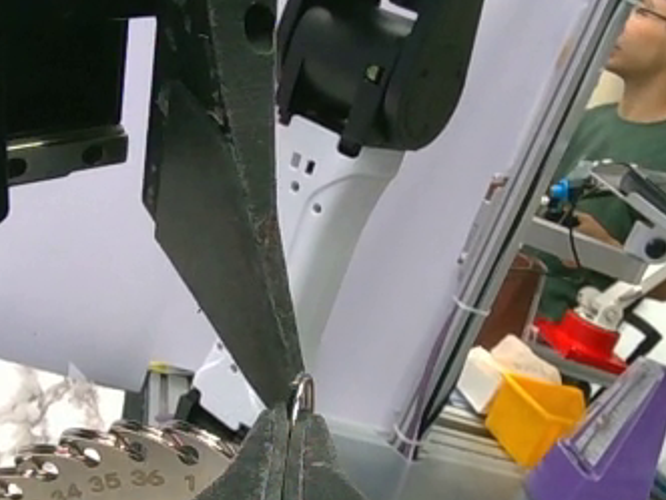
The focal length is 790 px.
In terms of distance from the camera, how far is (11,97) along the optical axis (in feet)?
0.578

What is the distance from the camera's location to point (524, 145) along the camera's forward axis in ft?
2.664

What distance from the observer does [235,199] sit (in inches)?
6.39

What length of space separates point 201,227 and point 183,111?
0.083 feet

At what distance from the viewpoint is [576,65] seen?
30.96 inches

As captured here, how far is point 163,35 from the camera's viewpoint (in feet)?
0.559

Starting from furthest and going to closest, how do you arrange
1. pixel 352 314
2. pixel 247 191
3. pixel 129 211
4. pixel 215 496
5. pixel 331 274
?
pixel 352 314, pixel 129 211, pixel 331 274, pixel 247 191, pixel 215 496

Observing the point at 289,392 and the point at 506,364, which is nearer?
the point at 289,392

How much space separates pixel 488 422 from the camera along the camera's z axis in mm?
1021

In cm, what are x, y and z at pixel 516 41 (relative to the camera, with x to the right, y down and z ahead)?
(17.8, -20.1, 78.9)

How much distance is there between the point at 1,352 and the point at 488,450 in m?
0.581

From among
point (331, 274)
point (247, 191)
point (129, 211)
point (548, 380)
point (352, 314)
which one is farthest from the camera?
point (548, 380)

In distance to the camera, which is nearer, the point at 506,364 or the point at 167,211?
the point at 167,211

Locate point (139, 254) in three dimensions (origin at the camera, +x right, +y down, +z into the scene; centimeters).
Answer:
(-19.5, 0.5, 79.4)

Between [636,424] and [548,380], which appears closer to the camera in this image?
[636,424]

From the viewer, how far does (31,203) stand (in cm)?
75.2

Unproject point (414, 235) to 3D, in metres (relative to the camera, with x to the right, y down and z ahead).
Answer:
(0.085, -0.013, 0.831)

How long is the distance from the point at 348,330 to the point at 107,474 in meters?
0.690

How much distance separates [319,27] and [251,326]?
293mm

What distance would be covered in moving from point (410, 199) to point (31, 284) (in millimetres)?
391

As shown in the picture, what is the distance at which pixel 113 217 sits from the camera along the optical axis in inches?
30.53

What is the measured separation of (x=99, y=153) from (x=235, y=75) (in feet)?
0.201

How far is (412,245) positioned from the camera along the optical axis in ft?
2.739
